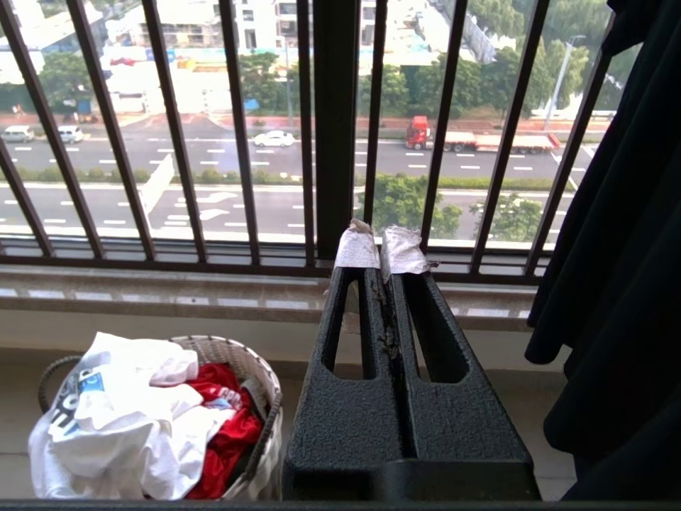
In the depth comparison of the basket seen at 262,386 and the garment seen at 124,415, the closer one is the garment.
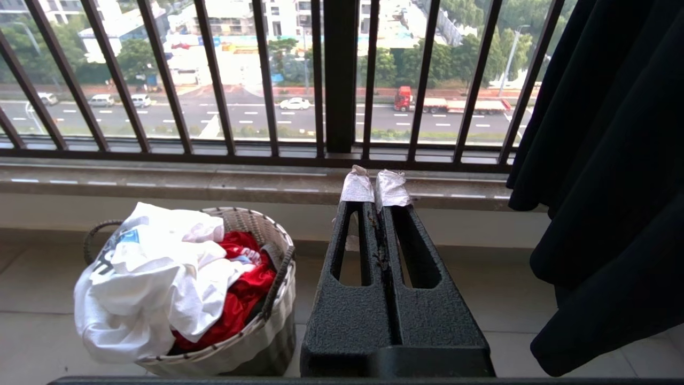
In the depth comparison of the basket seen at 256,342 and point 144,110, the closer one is the basket seen at 256,342.
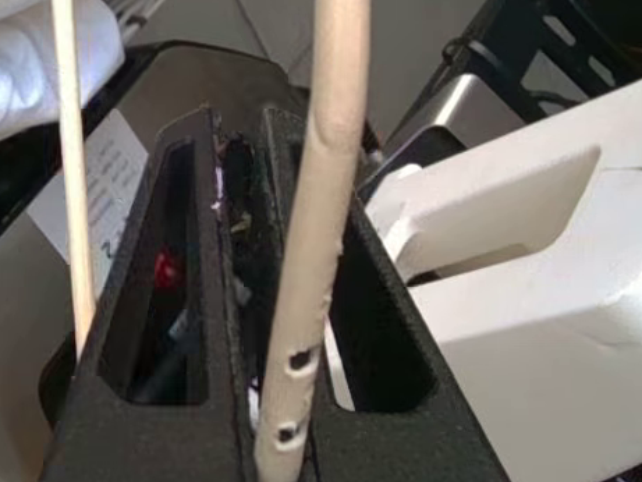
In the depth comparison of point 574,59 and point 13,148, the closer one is point 13,148.
